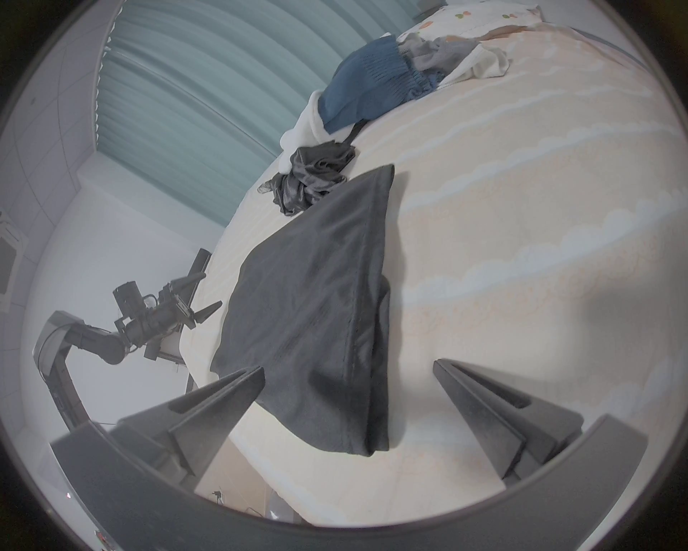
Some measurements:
Which lies at the greater depth: the spot at pixel (221, 149) or the spot at pixel (407, 255)?
The spot at pixel (221, 149).

Distance of the spot at pixel (487, 235) from camera < 0.04 m? Yes or no?
No.

Depth reading at the spot at pixel (229, 185)?
1.828 m.

The spot at pixel (206, 220) is it farther from camera than the spot at pixel (421, 229)? Yes or no?
Yes.

What's the distance from my viewpoint to the spot at pixel (439, 382)?
0.078 m.

